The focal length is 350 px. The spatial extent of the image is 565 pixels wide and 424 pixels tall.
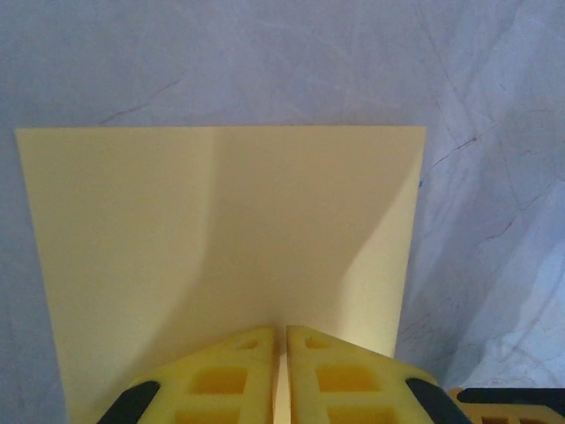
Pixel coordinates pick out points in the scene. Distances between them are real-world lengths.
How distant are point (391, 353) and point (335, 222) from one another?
63 millimetres

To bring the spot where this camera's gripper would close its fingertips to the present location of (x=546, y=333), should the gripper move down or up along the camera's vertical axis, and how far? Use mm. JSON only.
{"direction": "down", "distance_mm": 39}

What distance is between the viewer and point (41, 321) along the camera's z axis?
63mm

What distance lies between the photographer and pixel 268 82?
76 millimetres

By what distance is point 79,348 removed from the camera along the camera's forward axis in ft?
0.219

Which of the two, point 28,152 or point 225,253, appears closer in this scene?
point 28,152

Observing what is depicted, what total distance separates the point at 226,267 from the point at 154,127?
0.111 ft

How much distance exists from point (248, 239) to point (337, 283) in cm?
3.4

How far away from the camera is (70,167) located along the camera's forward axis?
0.196ft

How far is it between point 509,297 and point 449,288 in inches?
2.32

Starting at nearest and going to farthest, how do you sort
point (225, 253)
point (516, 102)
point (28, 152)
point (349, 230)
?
point (28, 152) < point (225, 253) < point (349, 230) < point (516, 102)

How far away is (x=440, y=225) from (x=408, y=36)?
65mm

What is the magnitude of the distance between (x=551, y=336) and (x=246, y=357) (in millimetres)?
237

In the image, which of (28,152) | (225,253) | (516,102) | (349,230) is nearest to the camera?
(28,152)

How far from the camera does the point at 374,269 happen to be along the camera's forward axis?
10.9 cm

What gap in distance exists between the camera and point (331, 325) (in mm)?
104

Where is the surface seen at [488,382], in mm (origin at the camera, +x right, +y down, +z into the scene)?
(111, 89, 180)

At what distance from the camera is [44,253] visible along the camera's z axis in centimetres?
6.0

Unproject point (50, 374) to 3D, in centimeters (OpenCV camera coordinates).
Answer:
(-4.3, 3.1, 6.5)

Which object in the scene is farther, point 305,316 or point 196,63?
point 305,316

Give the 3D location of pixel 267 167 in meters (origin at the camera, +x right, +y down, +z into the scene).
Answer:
(-0.002, -0.010, 0.079)

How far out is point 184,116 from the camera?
6.8 centimetres

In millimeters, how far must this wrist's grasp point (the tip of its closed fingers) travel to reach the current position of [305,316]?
10

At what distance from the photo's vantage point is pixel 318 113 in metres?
0.085

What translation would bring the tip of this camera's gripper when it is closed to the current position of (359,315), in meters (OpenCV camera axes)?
(0.025, -0.003, 0.017)

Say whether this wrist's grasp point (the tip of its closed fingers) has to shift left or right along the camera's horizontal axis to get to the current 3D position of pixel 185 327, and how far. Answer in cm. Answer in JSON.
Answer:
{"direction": "left", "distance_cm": 2.1}
